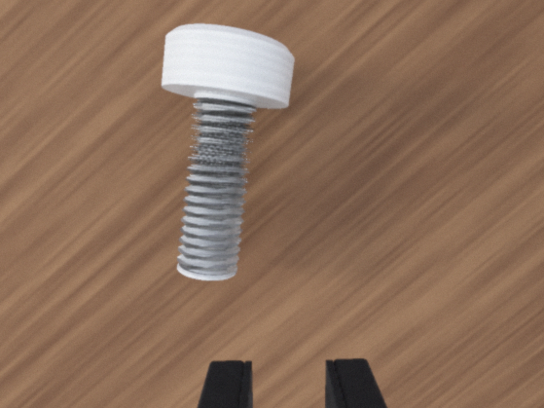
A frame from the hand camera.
<question>How far away does the spot at pixel (230, 107) sit from the point where this was shot?</question>
<answer>Estimated at 11.1 centimetres.</answer>
<question>How far away does the bolt at (225, 93) sit from the point where this was shot?</question>
<answer>Estimated at 10.9 centimetres.</answer>
<question>How far away does the spot at pixel (143, 129) sit from the point where this was shot?</question>
<answer>Estimated at 13.8 centimetres.</answer>
<question>How far away does the spot at pixel (347, 65) sit from the point where this was shot?</question>
<answer>Estimated at 13.6 centimetres.</answer>
<question>How far away does the spot at pixel (95, 219) sit from the point where this was shot?</question>
<answer>Estimated at 14.2 centimetres.</answer>
<question>How far away does the spot at pixel (29, 108) sit from the point where this was shot?</question>
<answer>Estimated at 13.6 centimetres.</answer>
<question>What's the spatial distance between the bolt at (225, 93) and the spot at pixel (347, 65)?</question>
<answer>Around 5.1 centimetres.</answer>
<question>At what distance from the camera does the spot at pixel (409, 320) appear?</question>
<answer>Roughly 15.0 centimetres from the viewpoint.</answer>
